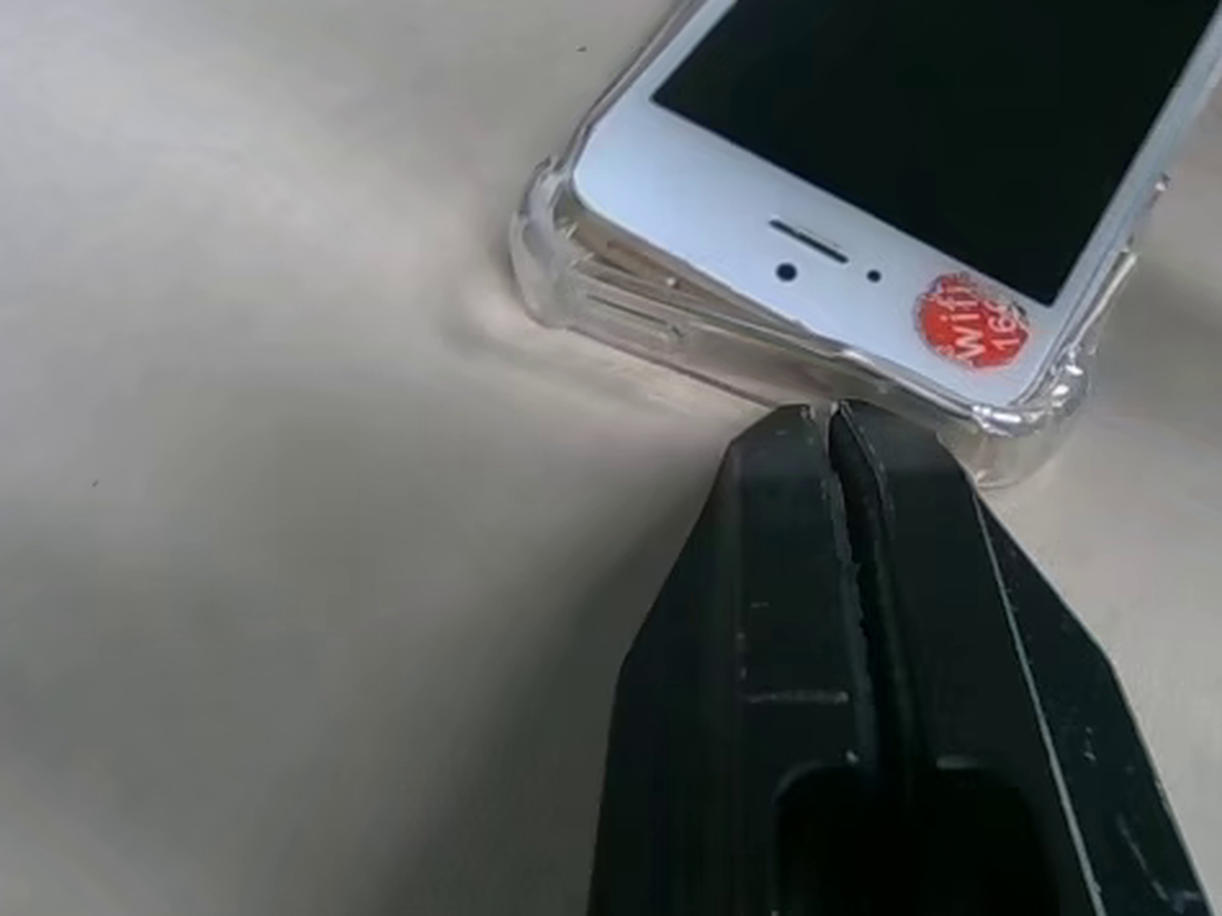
**Question:** In the real world, how wide is the small red round sticker? Measure in mm.
**Answer:** 11

**Question:** How far is the small red round sticker from me, looking through this camera? Measure in mm.
**Answer:** 104

